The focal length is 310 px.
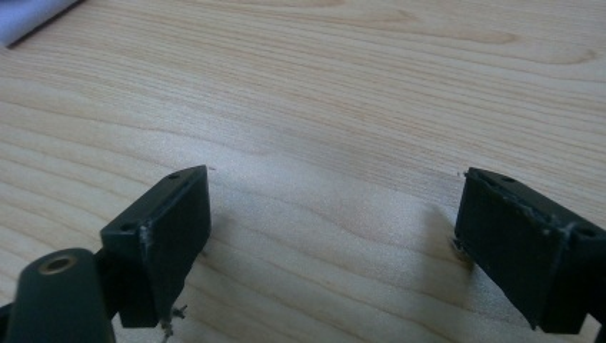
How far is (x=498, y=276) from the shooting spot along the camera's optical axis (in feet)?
0.240

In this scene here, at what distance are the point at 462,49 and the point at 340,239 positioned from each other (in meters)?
0.106

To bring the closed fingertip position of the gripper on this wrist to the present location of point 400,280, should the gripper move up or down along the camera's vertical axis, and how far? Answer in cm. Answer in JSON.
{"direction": "down", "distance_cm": 2.7}

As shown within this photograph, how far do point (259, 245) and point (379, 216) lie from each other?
40 millimetres

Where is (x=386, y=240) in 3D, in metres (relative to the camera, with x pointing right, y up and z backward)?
(0.027, -0.022, -0.099)

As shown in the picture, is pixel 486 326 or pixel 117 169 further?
pixel 117 169

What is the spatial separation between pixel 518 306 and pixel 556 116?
93mm

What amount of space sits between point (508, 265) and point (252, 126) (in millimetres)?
92

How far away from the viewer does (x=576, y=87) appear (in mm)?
130

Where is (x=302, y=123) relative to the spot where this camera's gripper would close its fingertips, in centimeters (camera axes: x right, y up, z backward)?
(-0.9, 2.5, -0.9)

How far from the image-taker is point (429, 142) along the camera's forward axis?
117 millimetres

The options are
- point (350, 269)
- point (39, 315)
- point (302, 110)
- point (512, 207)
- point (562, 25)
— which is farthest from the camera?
point (562, 25)

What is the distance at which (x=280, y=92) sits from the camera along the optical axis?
128mm

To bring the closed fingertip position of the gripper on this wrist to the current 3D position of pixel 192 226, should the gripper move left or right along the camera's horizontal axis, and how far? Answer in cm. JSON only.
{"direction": "left", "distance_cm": 3.7}

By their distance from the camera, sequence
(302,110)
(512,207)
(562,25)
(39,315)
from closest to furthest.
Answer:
(39,315) < (512,207) < (302,110) < (562,25)

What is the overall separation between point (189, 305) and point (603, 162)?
151 mm

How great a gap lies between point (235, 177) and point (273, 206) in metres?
0.018

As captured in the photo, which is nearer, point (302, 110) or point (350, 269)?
point (350, 269)

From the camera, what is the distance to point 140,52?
14.0 cm

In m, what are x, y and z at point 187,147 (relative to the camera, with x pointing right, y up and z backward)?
(-0.043, 0.009, -0.116)

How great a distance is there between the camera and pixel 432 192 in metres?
0.107

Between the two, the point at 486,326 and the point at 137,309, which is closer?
the point at 137,309

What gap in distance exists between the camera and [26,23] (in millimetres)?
140

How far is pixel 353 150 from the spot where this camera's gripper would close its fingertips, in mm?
18

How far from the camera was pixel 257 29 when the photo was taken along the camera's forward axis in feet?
0.481

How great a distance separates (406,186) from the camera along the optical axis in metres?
0.108

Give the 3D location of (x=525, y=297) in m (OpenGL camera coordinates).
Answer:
(0.047, -0.027, -0.065)
